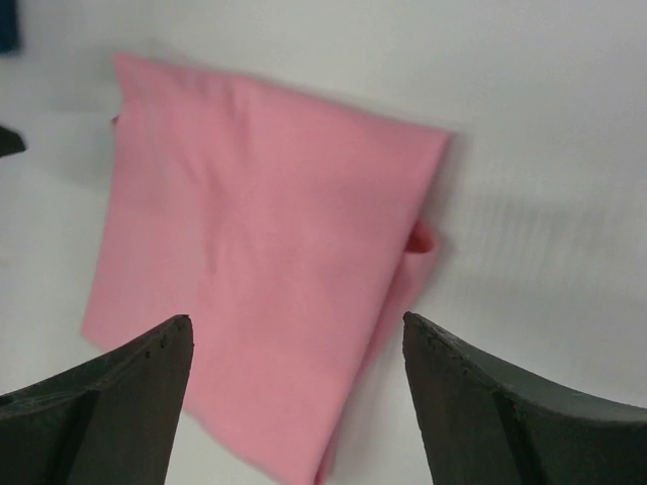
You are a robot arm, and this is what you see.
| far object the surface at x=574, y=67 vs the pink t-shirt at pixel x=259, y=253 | pink t-shirt at pixel x=259, y=253 |
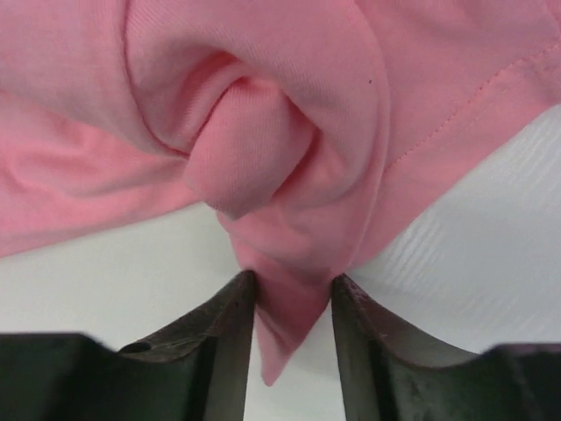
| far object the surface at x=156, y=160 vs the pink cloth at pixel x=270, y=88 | surface at x=156, y=160 |
